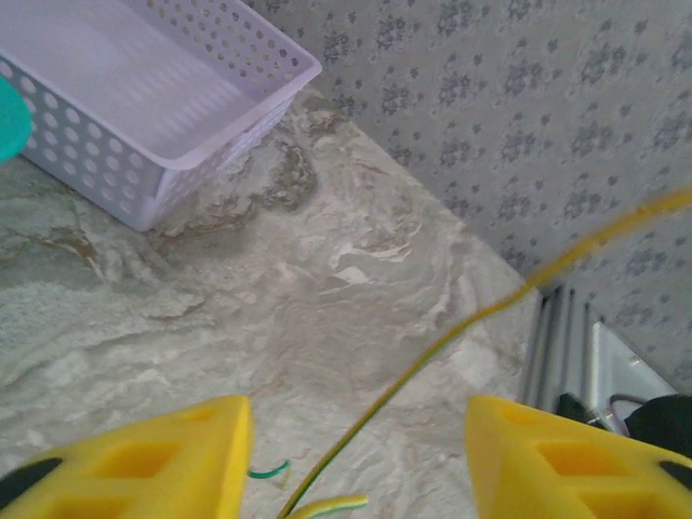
Q: I'm aiming for the teal basket at pixel (17, 135): left or right from here? Use a full sentence.
A: With respect to the fingers, the teal basket at pixel (17, 135) is located on the left.
Q: find the forward offset of the lilac lattice plastic basket at pixel (147, 92) from the fingertips along the approach axis
Use centimetres. Use a full sentence.
A: Along the tool axis, the lilac lattice plastic basket at pixel (147, 92) sits beyond the tool tip by 35.1 centimetres.
Q: Does the robot need to move its hand up or down, as its camera sees things, to point at the lilac lattice plastic basket at pixel (147, 92)? Use a full sentence.
A: To face the lilac lattice plastic basket at pixel (147, 92) head-on, the arm should shift in its camera frame up.
Q: Relative to the gripper, how far over to the left or right is the lilac lattice plastic basket at pixel (147, 92) (centimetres)? Use a full sentence.
A: To line the gripper up with the lilac lattice plastic basket at pixel (147, 92), it needs to move 19.6 centimetres to the left.
